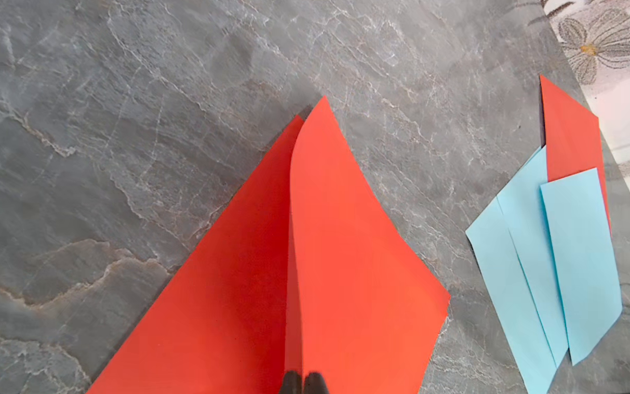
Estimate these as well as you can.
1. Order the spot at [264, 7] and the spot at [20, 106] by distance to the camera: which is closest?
the spot at [20, 106]
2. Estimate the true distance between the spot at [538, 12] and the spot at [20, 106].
55.3 centimeters
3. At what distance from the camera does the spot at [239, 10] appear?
20.7 centimeters
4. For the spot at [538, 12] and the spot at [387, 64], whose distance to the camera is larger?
the spot at [538, 12]
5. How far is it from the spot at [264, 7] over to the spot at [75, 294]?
18.2 centimeters
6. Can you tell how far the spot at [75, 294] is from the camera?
14.4 centimeters
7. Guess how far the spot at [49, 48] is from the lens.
14.8 centimeters
